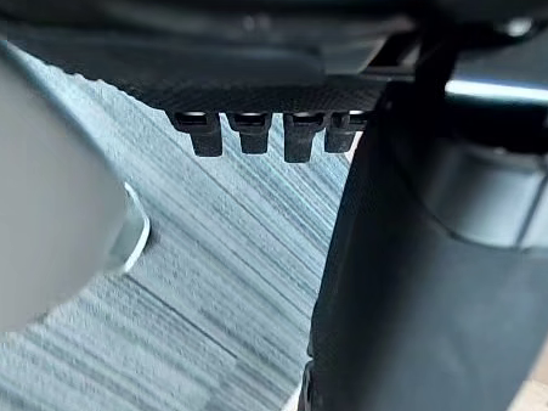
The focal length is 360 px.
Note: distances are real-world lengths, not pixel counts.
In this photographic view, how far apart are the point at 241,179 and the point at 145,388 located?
1.061 ft

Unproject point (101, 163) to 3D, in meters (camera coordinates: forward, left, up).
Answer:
(0.128, 0.061, 0.015)

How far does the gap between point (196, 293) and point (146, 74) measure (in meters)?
0.494

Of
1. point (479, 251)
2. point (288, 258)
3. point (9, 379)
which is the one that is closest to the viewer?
point (479, 251)

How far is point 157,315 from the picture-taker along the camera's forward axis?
1.647 ft

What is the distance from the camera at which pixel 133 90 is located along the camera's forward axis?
0.082m

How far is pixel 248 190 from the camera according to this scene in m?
0.558

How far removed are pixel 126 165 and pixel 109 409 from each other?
32.3cm

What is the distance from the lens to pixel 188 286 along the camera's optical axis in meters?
0.521

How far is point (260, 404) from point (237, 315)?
0.149 metres

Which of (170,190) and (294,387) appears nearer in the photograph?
(170,190)

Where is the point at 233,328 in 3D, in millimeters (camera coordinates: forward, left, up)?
(547, 61, -187)

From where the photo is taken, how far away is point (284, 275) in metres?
0.583

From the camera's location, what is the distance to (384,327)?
0.176ft

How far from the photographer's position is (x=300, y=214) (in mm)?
595

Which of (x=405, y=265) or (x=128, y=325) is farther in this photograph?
(x=128, y=325)

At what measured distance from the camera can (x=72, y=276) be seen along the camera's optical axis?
13.6 cm

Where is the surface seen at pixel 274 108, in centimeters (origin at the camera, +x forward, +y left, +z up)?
(9.4, 0.0, 2.5)

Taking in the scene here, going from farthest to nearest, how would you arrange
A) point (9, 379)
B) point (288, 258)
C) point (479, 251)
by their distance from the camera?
1. point (288, 258)
2. point (9, 379)
3. point (479, 251)

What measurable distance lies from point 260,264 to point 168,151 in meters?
0.218

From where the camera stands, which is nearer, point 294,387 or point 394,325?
point 394,325

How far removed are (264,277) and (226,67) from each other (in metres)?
0.528

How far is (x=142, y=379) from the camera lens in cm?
49.4
